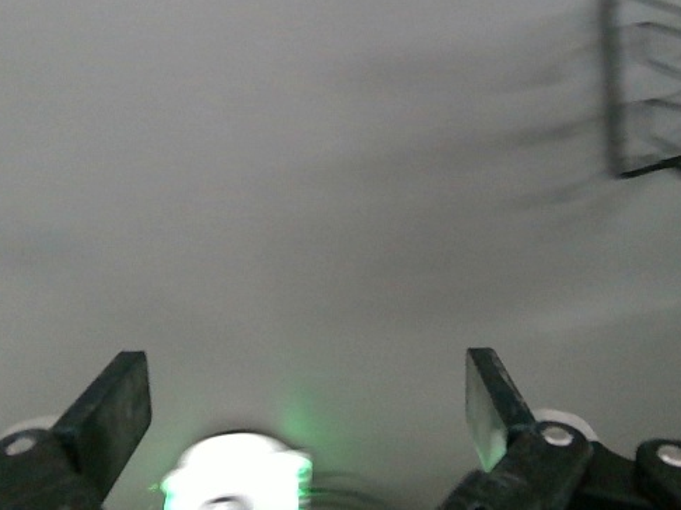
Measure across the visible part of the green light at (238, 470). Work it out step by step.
Physical size ~ 19.5 cm
Edges: (170, 470), (311, 470)
Size in pixels = 311 - 170 = 141 px
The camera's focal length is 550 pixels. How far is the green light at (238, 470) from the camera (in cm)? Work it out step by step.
Distance = focal length * physical size / size in pixels = 550 * 19.5 / 141 = 76.1 cm
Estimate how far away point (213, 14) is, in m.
0.52
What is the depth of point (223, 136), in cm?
56.8
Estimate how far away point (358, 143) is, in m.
0.58
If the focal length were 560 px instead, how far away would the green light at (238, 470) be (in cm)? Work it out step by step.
Distance = focal length * physical size / size in pixels = 560 * 19.5 / 141 = 77.4 cm
